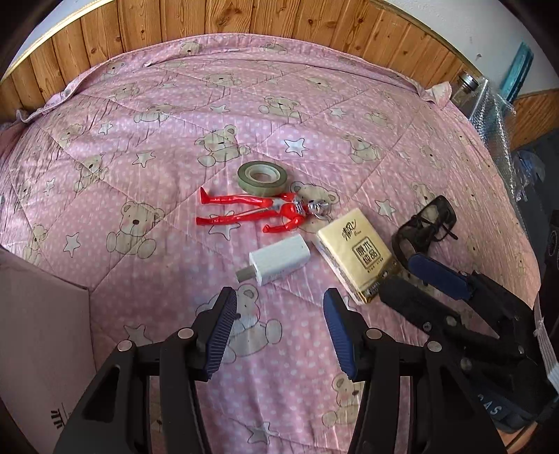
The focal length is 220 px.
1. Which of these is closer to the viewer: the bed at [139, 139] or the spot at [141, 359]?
The closer one is the spot at [141, 359].
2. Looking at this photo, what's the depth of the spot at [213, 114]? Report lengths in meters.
It's about 0.239 meters away.
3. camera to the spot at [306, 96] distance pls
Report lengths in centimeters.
Roughly 29.3 centimeters.
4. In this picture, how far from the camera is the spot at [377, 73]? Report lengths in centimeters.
That's 39.0 centimeters.
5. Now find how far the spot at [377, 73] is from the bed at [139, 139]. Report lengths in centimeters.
That's roughly 55.1 centimeters.
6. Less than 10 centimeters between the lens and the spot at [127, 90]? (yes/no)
No
